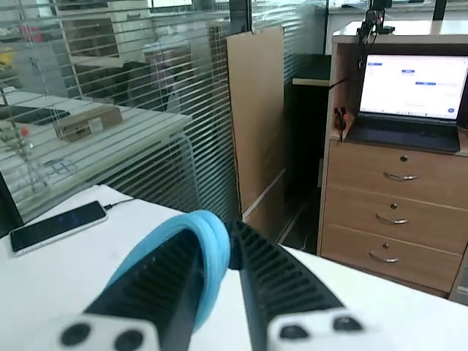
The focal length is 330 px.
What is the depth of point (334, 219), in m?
1.329
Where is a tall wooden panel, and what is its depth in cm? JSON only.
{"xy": [257, 118], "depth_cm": 133.2}
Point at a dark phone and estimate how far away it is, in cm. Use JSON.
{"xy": [59, 224], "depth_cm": 63.9}
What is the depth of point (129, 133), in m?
0.878
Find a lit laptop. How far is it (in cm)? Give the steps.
Position in the image: (412, 94)
Edges: (402, 146), (412, 55)
Apparent span = sqrt((412 - 402)^2 + (146 - 55)^2) = 92 px
Real span: about 31.4 cm
Distance from the camera = focal length * real span / apparent span = 330 * 31.4 / 92 = 112.6 cm
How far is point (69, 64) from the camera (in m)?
0.714
